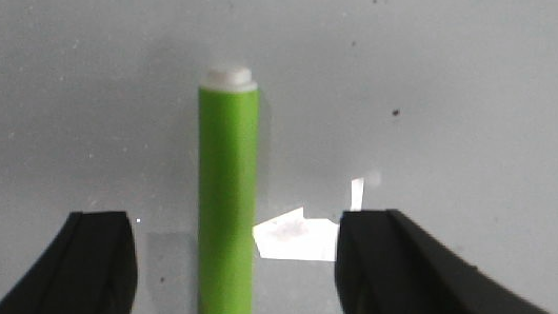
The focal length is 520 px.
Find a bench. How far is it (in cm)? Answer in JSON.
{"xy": [17, 30], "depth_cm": 14.2}
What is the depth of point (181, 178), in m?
0.149
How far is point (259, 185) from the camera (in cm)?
15.0
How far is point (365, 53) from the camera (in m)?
0.145
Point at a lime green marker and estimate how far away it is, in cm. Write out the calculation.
Pixel: (230, 229)
Edge pixels: (198, 222), (254, 223)
Size in the image = √((254 − 198)² + (223 − 222)²) = 56 px
Physical size ≈ 1.6 cm
Depth = focal length × physical size ÷ size in the image = 520 × 1.6 ÷ 56 = 14.9 cm
